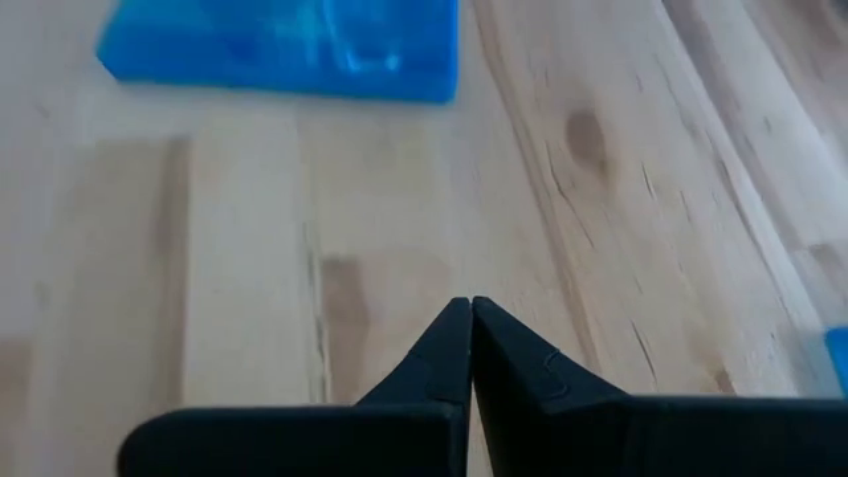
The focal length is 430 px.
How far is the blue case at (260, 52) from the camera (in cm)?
16.1
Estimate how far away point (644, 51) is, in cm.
19.5
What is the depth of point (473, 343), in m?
0.083
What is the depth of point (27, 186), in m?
0.145
